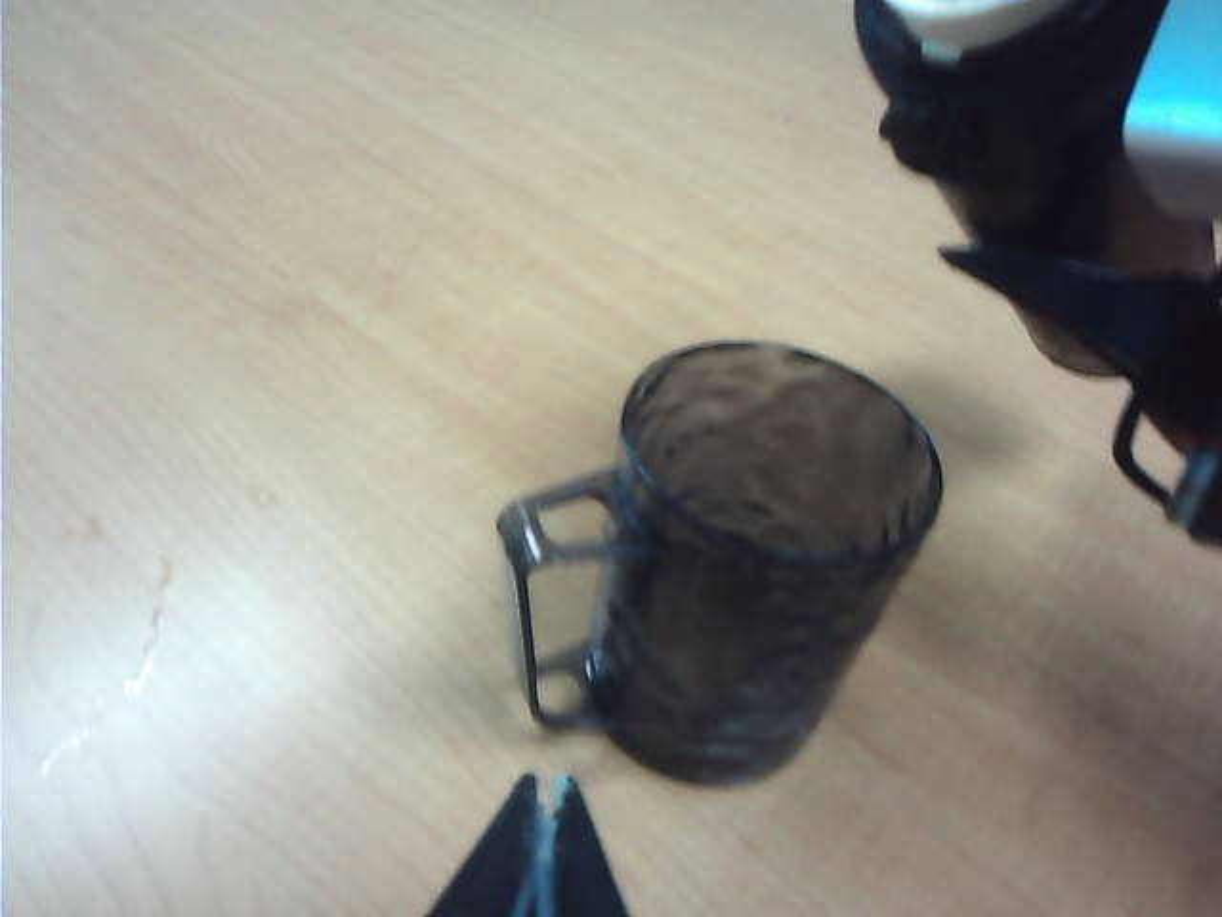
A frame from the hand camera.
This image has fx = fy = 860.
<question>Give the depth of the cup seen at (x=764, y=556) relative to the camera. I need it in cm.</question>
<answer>17.6</answer>
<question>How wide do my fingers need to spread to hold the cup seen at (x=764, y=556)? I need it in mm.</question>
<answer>78</answer>
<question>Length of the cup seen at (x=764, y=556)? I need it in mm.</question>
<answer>118</answer>
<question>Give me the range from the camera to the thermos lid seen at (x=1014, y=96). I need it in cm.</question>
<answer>16.3</answer>
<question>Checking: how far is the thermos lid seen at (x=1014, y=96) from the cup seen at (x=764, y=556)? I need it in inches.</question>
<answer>3.9</answer>
